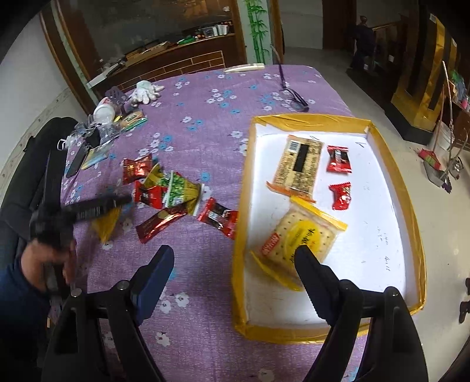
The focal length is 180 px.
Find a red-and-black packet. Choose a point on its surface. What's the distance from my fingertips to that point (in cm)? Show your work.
Where the fingertips would meet: pixel (235, 247), depth ≈ 12.9 cm
Red-and-black packet: pixel (216, 215), depth ≈ 23.4 cm
Forward = object depth - fingertip depth = 23.4 - 12.9 = 10.5 cm
Right of the fingertips ≈ -2.5 cm
Down from the fingertips ≈ -1.4 cm
Straight-line distance = sqrt(forward^2 + right^2 + down^2) = sqrt(10.5^2 + (-2.5)^2 + (-1.4)^2) = 10.9 cm
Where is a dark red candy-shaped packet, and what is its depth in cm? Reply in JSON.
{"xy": [338, 163], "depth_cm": 23.9}
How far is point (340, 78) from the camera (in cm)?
195.1
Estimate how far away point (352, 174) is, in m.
0.24
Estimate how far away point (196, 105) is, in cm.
42.5
